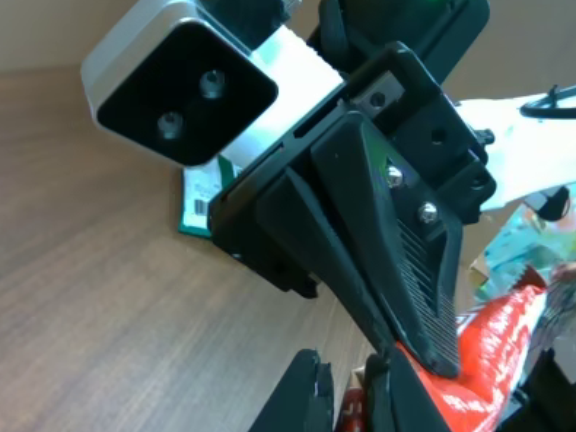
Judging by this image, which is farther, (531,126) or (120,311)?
(120,311)

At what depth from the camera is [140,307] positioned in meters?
0.447

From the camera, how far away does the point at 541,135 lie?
26.1 cm

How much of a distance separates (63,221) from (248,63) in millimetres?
399

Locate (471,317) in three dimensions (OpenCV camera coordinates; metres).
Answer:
(0.056, 0.031, 0.138)

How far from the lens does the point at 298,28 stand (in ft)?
2.982

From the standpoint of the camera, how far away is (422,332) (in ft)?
0.384

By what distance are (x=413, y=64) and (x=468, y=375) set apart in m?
0.107

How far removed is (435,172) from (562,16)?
810 mm

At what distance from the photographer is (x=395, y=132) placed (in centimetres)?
17.7

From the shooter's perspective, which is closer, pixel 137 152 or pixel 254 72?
pixel 254 72

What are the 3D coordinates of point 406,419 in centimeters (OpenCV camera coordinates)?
(1.6, 2.8, 6.4)

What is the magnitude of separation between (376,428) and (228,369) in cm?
39.0

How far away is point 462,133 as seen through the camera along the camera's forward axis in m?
0.173

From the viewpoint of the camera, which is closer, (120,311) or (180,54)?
(180,54)

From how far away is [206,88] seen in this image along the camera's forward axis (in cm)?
14.4

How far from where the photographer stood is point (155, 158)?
0.666 metres

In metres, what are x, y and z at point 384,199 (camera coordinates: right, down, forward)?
(0.030, -0.005, 0.143)

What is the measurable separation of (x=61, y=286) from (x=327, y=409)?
0.395 m

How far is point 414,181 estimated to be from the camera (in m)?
0.164

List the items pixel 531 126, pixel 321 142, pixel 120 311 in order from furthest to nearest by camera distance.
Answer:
pixel 120 311 → pixel 531 126 → pixel 321 142

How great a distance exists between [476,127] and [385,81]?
129 mm

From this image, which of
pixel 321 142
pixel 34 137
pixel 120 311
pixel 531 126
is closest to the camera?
pixel 321 142
